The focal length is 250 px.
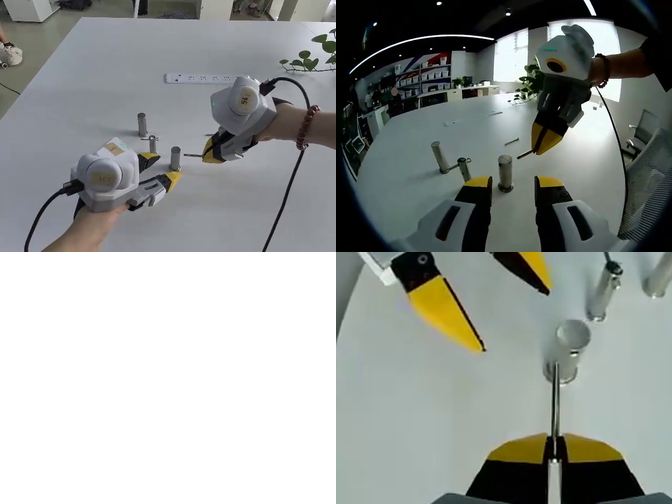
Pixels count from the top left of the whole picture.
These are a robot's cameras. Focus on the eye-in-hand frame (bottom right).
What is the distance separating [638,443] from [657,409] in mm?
32

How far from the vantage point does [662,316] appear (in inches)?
7.65

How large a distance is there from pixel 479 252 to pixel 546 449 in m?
0.21

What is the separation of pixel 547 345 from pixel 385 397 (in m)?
0.14

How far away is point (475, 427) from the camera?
185 millimetres

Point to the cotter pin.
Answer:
(554, 404)

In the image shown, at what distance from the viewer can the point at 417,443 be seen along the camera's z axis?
18.5 cm

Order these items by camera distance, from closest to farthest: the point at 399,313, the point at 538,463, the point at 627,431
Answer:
1. the point at 538,463
2. the point at 627,431
3. the point at 399,313

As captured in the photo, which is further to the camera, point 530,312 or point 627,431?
point 530,312

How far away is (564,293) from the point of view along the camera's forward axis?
0.21 m

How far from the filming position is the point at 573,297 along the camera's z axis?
20.8 cm

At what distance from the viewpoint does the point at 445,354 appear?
0.669ft

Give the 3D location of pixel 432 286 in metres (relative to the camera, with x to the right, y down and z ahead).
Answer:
(-0.038, -0.045, 0.118)

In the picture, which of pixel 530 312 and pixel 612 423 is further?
pixel 530 312

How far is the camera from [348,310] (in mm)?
229

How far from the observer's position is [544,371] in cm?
19.2

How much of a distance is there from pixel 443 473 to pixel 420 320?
13.2 centimetres

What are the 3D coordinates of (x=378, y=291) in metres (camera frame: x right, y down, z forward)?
(-0.138, -0.084, 0.232)
